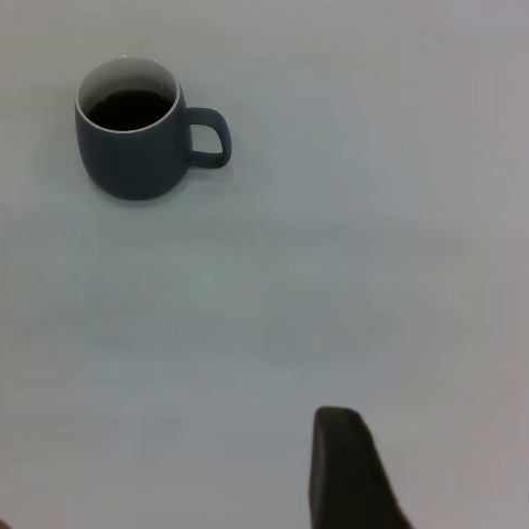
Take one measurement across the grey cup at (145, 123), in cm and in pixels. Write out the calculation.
Physical size ≈ 10.6 cm
Endpoints: (115, 60), (175, 185)
Apparent size = √((175 − 115)² + (185 − 60)²) = 139 px
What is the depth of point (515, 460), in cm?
41.8
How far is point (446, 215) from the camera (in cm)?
50.3
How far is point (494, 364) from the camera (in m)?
0.45
